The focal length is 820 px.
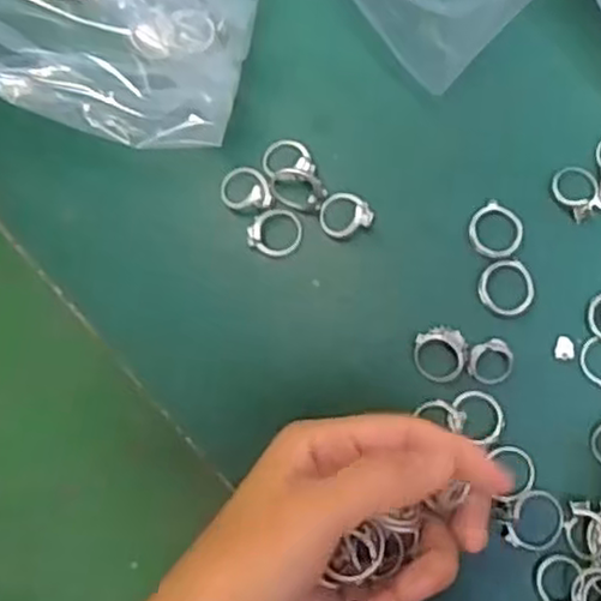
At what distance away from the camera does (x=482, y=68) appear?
34.0 centimetres

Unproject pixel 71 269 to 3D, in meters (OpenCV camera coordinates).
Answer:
(-0.095, -0.014, 0.350)

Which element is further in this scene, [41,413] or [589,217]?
[41,413]

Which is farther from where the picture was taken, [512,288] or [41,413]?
[41,413]

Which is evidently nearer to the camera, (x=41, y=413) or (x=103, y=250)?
(x=103, y=250)

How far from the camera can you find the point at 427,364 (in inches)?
13.08

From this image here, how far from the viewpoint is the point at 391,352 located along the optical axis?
0.340 metres

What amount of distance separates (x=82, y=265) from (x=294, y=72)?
122 mm

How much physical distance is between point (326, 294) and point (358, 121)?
0.077 meters

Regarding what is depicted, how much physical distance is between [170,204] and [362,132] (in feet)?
0.287

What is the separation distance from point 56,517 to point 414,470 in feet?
3.068

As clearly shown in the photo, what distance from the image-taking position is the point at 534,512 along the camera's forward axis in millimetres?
325

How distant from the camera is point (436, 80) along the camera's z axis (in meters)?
0.325

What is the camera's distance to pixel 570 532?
1.055 ft

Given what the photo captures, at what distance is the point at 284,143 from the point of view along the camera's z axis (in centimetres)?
34.6

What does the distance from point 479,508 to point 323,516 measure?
0.057 m

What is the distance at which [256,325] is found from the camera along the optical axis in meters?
0.342

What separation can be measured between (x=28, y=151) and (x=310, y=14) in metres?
0.134

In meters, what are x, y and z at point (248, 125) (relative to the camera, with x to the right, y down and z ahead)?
(-0.022, -0.076, 0.353)

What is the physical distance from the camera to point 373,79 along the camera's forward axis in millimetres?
349

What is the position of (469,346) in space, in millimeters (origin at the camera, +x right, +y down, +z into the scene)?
(69, 18, 329)
